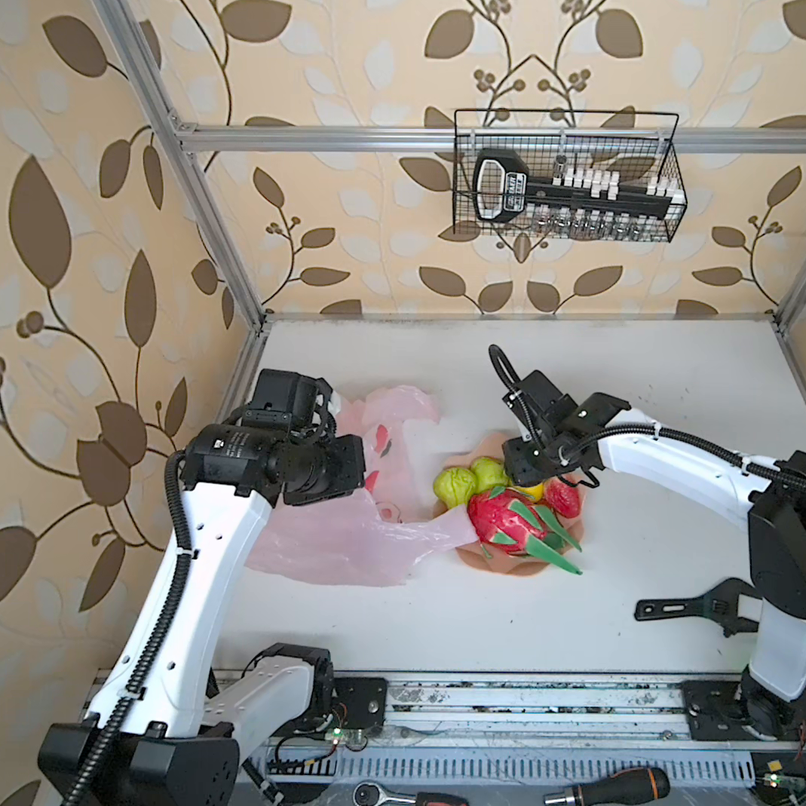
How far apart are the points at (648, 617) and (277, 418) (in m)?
0.627
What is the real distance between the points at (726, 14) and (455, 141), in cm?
43.6
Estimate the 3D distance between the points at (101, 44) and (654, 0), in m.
0.789
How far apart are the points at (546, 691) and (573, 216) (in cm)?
70.5
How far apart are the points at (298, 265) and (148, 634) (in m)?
0.881
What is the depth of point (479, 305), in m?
1.252
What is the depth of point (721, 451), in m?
0.531
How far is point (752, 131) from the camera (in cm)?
92.5
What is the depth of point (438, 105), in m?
0.904
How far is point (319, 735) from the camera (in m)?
0.728
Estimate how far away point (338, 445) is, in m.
0.650
